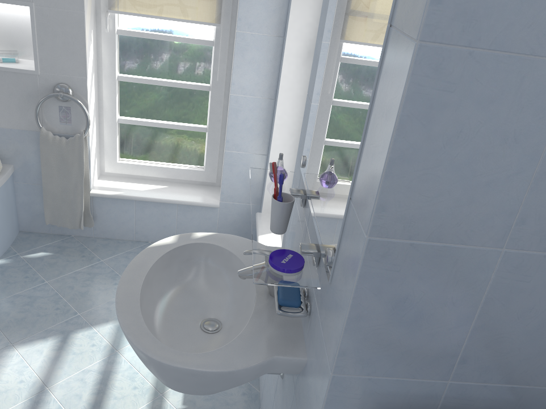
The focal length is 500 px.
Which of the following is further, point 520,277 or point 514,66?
point 520,277

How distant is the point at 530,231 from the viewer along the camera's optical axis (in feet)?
2.93

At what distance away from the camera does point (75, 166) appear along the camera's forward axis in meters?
2.81

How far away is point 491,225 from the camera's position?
0.88 meters

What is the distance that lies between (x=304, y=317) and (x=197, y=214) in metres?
1.82

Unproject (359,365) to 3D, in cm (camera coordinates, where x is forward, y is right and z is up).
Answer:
(103, 18, -33)

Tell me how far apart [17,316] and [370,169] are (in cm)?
219

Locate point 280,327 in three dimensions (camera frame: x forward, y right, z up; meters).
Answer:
(1.37, 0.02, -0.34)

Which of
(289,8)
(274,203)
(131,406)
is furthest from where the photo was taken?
(289,8)

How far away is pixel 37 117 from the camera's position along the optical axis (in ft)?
8.86

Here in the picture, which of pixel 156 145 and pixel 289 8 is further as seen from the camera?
pixel 156 145

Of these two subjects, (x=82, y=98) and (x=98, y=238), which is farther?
(x=98, y=238)

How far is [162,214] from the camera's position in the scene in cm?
308

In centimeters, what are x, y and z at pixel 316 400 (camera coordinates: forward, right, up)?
(113, 10, -44)

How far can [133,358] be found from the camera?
90.7 inches

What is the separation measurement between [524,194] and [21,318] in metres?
2.35

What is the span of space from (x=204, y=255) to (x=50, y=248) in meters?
1.65

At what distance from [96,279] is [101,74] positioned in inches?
45.9

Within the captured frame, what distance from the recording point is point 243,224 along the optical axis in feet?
10.3

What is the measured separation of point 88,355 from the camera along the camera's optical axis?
2284 mm

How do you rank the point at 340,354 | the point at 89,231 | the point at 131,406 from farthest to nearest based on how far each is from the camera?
the point at 89,231, the point at 131,406, the point at 340,354

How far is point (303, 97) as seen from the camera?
268 centimetres

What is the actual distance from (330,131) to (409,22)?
1.59 ft
